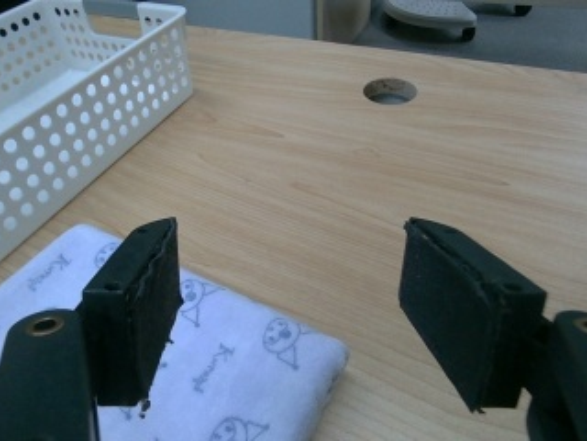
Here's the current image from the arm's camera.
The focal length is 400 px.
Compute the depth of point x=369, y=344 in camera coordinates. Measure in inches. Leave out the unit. 8.5
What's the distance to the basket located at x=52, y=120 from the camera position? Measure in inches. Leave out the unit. 10.3
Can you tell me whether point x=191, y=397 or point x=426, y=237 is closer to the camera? point x=426, y=237
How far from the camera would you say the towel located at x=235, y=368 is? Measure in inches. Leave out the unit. 7.2
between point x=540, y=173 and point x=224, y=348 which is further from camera point x=540, y=173
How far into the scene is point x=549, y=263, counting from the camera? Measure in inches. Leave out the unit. 9.8
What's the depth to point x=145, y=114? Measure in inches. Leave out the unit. 13.8
